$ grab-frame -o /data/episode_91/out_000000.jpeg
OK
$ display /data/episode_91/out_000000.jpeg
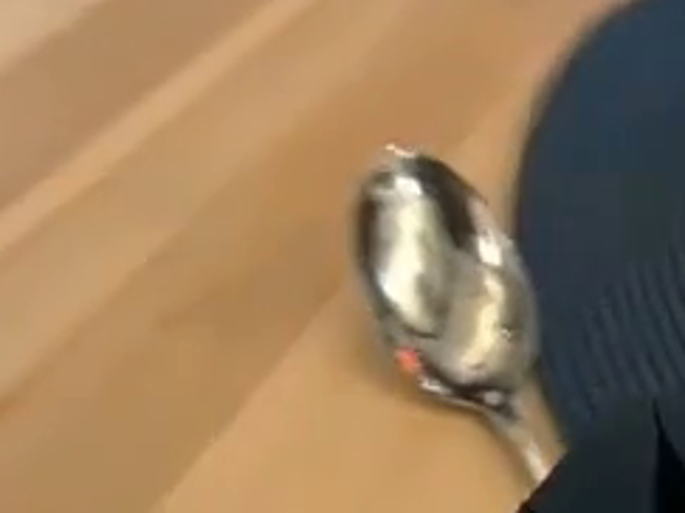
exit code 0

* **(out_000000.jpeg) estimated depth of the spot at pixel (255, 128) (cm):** 31.4
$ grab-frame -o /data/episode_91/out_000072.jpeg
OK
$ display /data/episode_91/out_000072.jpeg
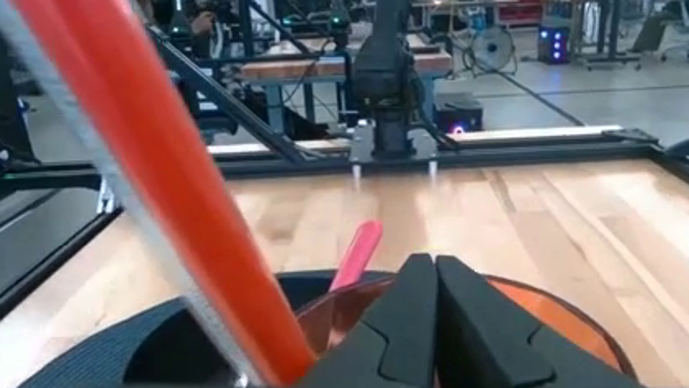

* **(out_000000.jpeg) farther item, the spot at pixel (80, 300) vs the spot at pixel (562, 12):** spot at pixel (562, 12)
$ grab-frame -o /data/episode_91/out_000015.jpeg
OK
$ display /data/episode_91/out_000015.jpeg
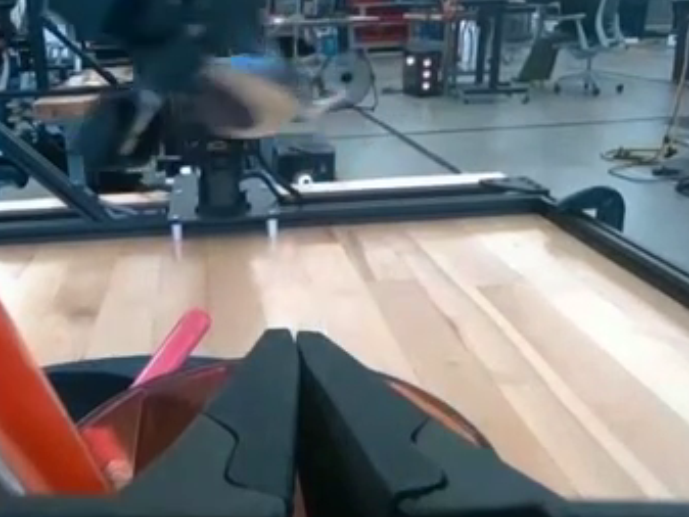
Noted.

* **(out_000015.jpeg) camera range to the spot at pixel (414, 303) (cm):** 58.2
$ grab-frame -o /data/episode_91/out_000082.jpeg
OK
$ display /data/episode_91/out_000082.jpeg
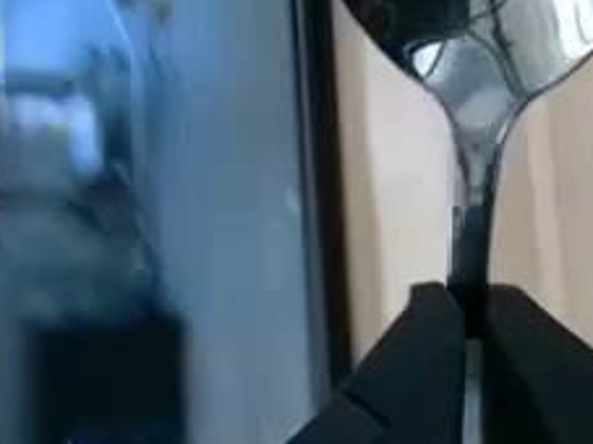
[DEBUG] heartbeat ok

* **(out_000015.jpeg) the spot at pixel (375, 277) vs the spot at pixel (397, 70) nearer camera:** spot at pixel (375, 277)
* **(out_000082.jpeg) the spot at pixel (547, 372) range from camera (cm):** 7.7
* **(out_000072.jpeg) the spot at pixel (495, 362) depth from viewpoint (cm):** 6.5
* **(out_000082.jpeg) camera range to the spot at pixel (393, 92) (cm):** 44.4
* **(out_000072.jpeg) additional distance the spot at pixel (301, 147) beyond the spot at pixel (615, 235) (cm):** 29.7
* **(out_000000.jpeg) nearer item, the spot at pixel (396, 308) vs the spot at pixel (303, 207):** spot at pixel (396, 308)
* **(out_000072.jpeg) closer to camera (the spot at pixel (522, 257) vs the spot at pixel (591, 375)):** spot at pixel (591, 375)
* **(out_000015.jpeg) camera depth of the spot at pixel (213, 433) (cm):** 6.8
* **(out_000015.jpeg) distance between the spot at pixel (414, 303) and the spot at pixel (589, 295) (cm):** 14.5
